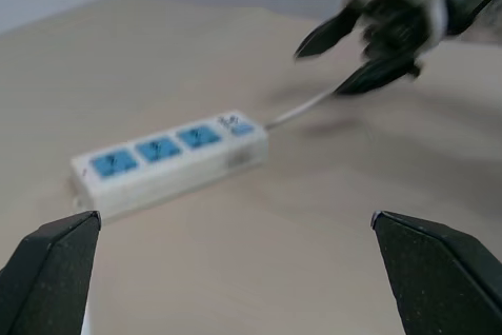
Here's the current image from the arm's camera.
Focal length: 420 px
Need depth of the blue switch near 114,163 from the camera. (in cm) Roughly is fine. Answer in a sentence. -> The distance from the camera to the blue switch near 114,163 comes out to 35 cm.
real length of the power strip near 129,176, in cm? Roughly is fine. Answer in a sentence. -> Tip to tip, the power strip near 129,176 measures about 18 cm.
